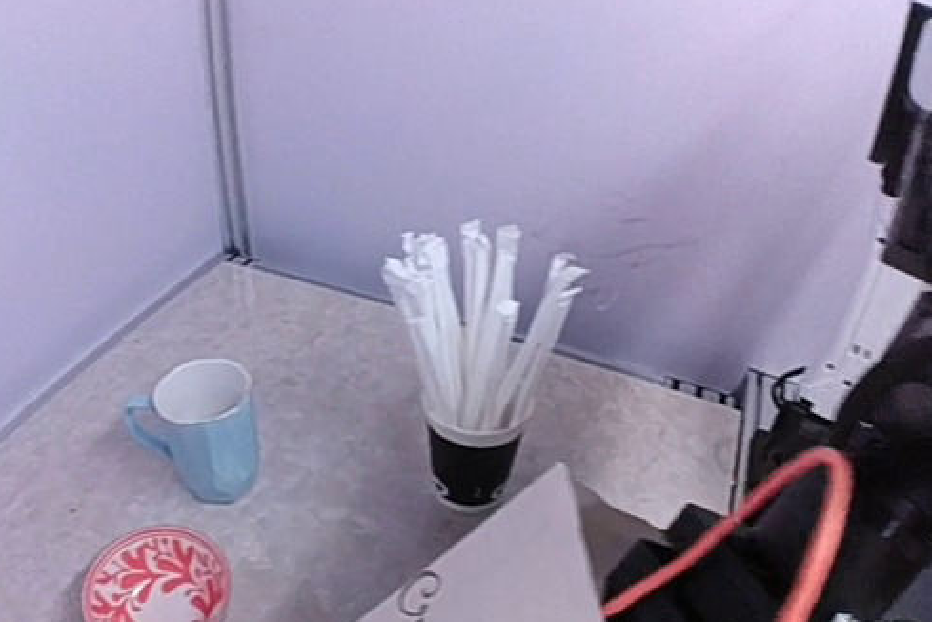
In this shot, the vertical image direction of the red-and-white patterned bowl at 155,594 with respect to the cup is down.
In order to be centred horizontally, the cup would have to be shifted to the right.
